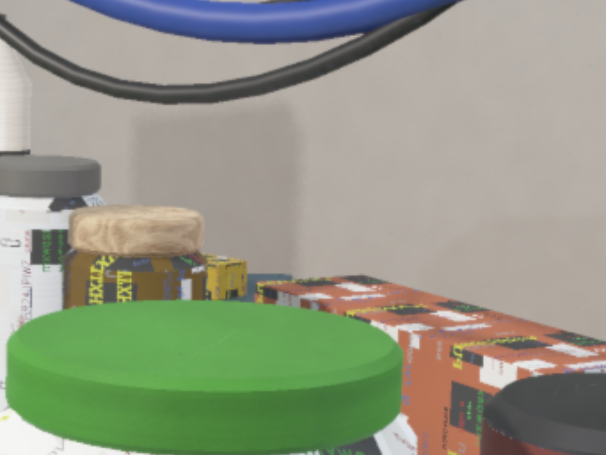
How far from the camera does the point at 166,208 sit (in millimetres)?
669

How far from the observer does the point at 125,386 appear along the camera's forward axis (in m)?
0.282

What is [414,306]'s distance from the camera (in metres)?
0.712

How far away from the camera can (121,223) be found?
2.056 ft

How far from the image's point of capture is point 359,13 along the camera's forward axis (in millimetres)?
458

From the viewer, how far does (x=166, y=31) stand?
19.54 inches
